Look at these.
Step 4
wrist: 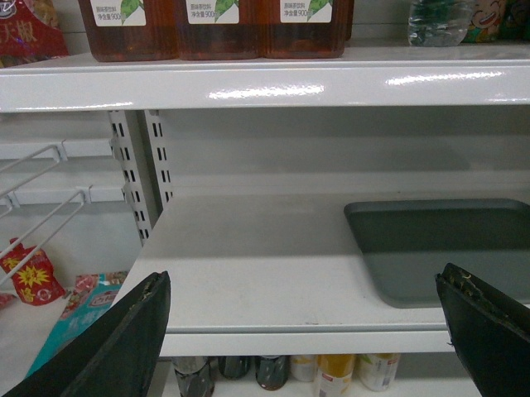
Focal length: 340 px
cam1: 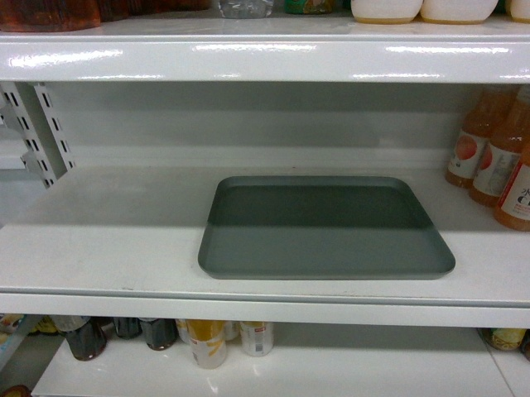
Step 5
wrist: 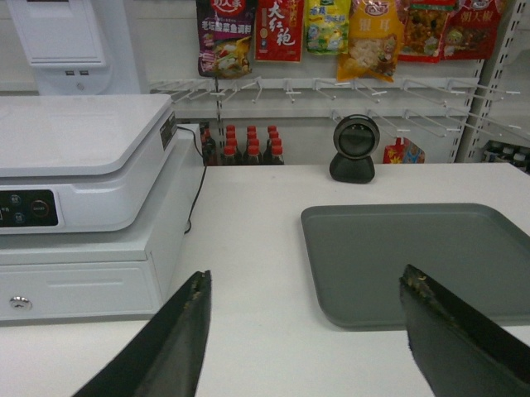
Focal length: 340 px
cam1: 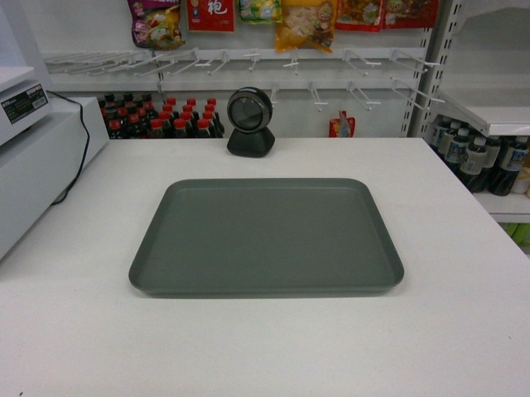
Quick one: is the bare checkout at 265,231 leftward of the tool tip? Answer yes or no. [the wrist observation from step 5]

Yes.

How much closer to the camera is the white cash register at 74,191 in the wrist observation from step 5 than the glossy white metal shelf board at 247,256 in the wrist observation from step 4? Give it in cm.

21.2 centimeters.

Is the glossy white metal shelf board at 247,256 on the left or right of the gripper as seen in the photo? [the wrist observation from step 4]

Left.

